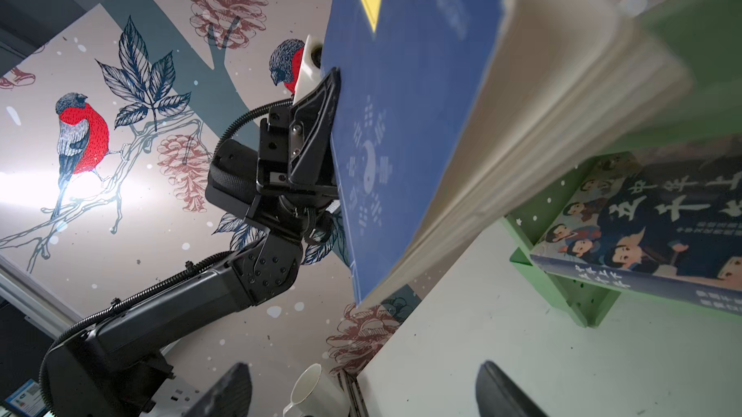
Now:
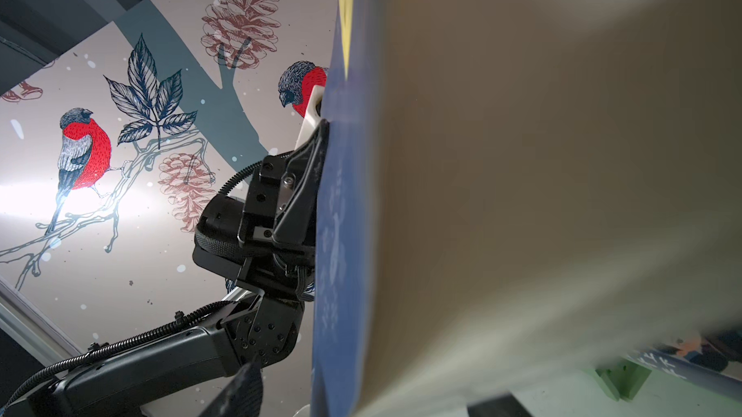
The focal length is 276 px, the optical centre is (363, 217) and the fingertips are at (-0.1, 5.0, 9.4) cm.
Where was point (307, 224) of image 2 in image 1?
[320, 166]
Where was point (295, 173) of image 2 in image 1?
[303, 121]
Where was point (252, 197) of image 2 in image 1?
[264, 145]
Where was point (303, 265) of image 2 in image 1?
[311, 207]
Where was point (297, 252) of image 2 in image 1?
[309, 192]
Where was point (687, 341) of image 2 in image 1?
[631, 256]
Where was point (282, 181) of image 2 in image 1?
[290, 129]
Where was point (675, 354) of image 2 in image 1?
[621, 267]
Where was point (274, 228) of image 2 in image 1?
[290, 171]
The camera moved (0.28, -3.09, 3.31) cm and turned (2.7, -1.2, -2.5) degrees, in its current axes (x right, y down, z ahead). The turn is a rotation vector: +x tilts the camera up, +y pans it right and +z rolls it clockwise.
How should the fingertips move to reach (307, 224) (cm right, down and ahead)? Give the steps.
In image 1: (320, 166)
Lens distortion: small, but non-square pixels can throw off triangulation
Estimated depth ≈ 19.0 cm
Right of the camera = (x - centre x) * depth / focal length = (307 - 363) * 19.0 / 276 = -3.9 cm
Down from the camera = (y - centre y) * depth / focal length = (224 - 217) * 19.0 / 276 = 0.5 cm
Offset = (right, down, depth) - fingertips = (-3.9, 0.5, 19.0) - (-0.1, 5.0, 9.4) = (-3.8, -4.5, 9.6) cm
Between the fingers? no
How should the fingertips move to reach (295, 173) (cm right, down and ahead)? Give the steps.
In image 1: (303, 121)
Lens distortion: small, but non-square pixels can throw off triangulation
Estimated depth ≈ 19.7 cm
Right of the camera ≈ -4.9 cm
Down from the camera ≈ -2.9 cm
Offset = (right, down, depth) - fingertips = (-4.9, -2.9, 19.7) - (-0.1, 5.0, 9.4) = (-4.8, -7.9, 10.3) cm
Between the fingers? no
